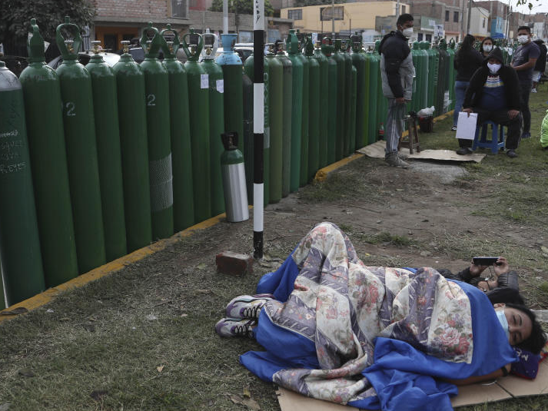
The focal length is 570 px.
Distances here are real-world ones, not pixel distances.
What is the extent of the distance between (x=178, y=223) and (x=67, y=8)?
53.2 feet

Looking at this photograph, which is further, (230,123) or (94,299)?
(230,123)

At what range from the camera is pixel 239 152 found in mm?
5301

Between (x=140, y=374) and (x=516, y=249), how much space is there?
11.7ft

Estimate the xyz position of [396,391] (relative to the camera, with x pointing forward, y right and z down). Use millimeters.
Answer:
(2736, 587, 889)

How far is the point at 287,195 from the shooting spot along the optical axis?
665 cm

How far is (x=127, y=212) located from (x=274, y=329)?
202 centimetres

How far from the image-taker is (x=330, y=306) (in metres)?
2.93

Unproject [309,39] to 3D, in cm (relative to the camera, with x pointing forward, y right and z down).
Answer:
(688, 43, -201)

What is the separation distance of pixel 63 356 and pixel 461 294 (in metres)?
2.13

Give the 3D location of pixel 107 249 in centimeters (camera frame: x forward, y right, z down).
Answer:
(438, -130, 34)

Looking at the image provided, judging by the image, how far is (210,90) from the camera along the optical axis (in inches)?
207

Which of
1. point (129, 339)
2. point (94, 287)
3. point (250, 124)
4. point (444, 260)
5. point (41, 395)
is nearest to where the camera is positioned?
point (41, 395)

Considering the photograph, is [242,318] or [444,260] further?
[444,260]

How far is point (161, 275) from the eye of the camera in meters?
4.24

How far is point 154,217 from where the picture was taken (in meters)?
4.80

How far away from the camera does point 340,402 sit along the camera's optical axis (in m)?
2.76

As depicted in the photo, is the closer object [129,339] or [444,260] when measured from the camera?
[129,339]

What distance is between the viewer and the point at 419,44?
12771 mm

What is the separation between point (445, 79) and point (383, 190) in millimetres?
8378

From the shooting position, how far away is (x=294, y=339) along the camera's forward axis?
2942 mm

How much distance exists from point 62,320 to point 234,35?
3.16 meters

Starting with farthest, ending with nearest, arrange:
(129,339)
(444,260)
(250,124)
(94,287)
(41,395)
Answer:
1. (250,124)
2. (444,260)
3. (94,287)
4. (129,339)
5. (41,395)
